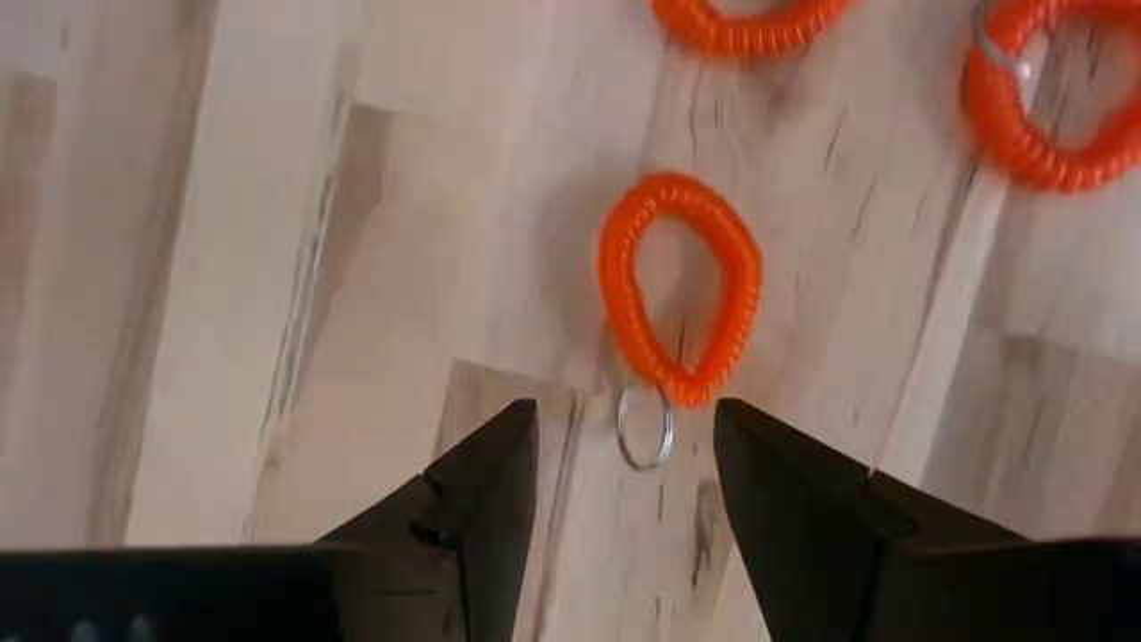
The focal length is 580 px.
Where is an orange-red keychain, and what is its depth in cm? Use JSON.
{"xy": [671, 195], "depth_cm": 14.8}
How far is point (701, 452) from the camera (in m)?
0.161
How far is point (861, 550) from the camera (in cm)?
6.1
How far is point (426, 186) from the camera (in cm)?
16.3
